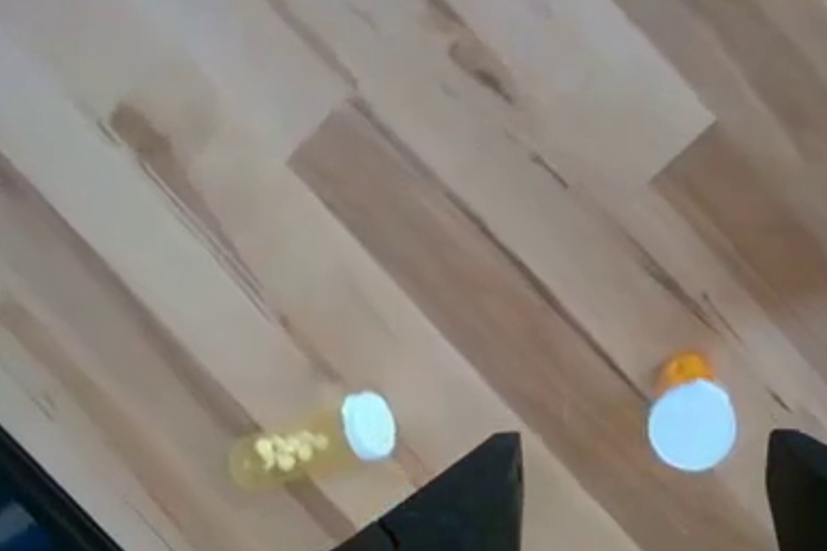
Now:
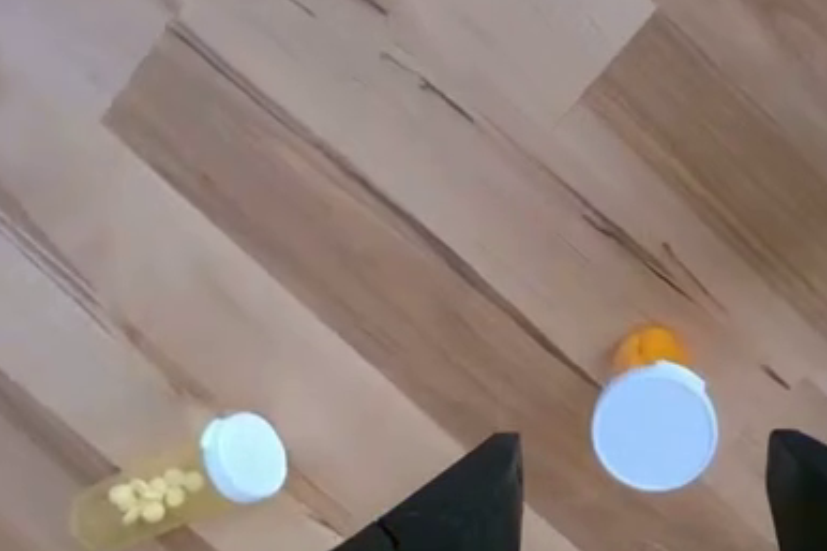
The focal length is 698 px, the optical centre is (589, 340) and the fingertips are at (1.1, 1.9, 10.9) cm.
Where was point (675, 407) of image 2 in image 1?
[708, 412]
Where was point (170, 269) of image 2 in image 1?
[322, 276]
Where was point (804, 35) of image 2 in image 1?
[822, 149]
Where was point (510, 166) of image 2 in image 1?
[595, 223]
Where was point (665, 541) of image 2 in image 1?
[684, 521]
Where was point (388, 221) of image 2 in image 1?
[495, 256]
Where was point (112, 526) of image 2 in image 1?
[255, 471]
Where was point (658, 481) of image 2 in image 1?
[683, 473]
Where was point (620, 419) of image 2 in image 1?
[665, 420]
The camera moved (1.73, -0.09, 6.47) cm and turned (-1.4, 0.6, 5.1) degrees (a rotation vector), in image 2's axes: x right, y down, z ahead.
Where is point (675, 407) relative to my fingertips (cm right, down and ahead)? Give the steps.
Match in image 1: (708, 412)
Lens distortion: small
Corrected for the turn = (708, 412) rotated by (1.4, -0.6, -5.1) degrees = (705, 384)
Shift in x = 705 - 675 = 30 px
Pixels from centre = 705 - 589 = 116 px
Depth = (focal length × move right - pixels from centre × move ahead) / shift = (698 × 1.73 - 116 × 6.47) / 30 = (1207.54 - 750.52) / 30 = 457.02 / 30 = 15.2 cm
Right of the camera = (x - centre x) × depth / focal length = (675 - 589) × 15.2 / 698 = 1.9 cm
Down from the camera = (y - centre y) × depth / focal length = (407 - 340) × 15.2 / 698 = 1.5 cm
Offset = (right, down, depth) - fingertips = (1.9, 1.5, 15.2) - (1.1, 1.9, 10.9) = (0.8, -0.4, 4.3) cm
Between the fingers? no
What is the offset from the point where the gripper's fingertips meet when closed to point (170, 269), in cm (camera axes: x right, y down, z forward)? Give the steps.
Match in image 1: (322, 276)
Lens distortion: small
Corrected for the turn = (322, 276) rotated by (1.4, -0.6, -5.1) degrees = (308, 283)
Shift in x = 308 - 170 = 138 px
Pixels from centre = 308 - 589 = -281 px
Depth = (focal length × move right - pixels from centre × move ahead) / shift = (698 × 1.73 - (-281) × 6.47) / 138 = (1207.54 - (-1818.07)) / 138 = 3025.61 / 138 = 21.9 cm
Right of the camera ≈ -13.3 cm
Down from the camera ≈ -2.3 cm
Offset = (right, down, depth) - fingertips = (-13.3, -2.3, 21.9) - (1.1, 1.9, 10.9) = (-14.4, -4.2, 11.0) cm
Between the fingers? no
